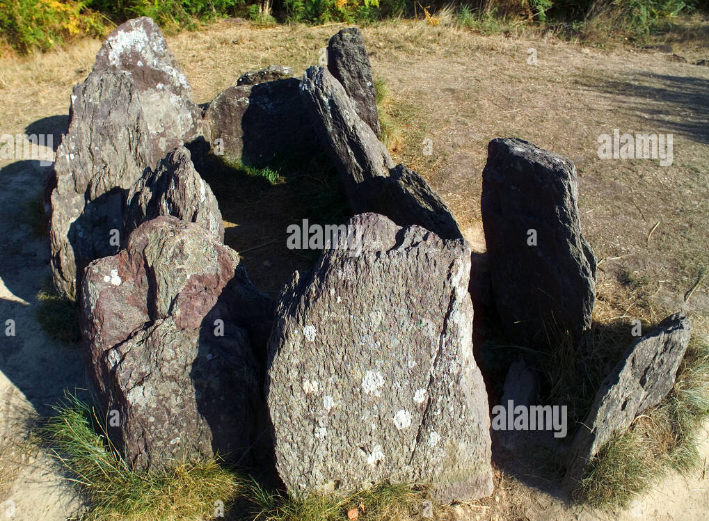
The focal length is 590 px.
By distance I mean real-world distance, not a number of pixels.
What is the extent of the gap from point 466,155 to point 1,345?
5.04m

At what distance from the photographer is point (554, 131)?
24.0 feet

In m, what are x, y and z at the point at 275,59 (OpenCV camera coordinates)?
(-1.30, -3.31, 9.73)

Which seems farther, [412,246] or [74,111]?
[74,111]

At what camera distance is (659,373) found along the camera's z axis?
3.68 m

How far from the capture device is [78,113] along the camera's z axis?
206 inches

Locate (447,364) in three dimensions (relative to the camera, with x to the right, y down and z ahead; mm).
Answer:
(493, 560, 3187)

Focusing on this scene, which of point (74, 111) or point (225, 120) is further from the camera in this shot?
point (225, 120)

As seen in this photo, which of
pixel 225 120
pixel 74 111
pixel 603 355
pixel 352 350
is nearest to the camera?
pixel 352 350

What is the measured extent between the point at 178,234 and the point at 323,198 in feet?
8.71

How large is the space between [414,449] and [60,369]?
2.75 m

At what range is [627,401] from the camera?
3575 millimetres

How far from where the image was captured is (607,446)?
3544mm

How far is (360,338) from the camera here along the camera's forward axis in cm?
313

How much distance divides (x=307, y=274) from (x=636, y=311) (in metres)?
2.69

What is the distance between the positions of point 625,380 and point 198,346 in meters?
2.48

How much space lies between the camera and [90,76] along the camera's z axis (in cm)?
554

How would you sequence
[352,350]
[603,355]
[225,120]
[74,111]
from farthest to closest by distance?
[225,120] > [74,111] > [603,355] > [352,350]

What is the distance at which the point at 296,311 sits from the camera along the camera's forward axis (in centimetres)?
308

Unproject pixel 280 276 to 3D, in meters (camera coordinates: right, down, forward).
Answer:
(-0.66, 0.14, 5.24)

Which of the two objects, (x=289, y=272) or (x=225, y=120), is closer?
(x=289, y=272)

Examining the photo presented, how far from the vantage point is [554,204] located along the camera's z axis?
12.4 ft

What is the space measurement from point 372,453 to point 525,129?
533 cm
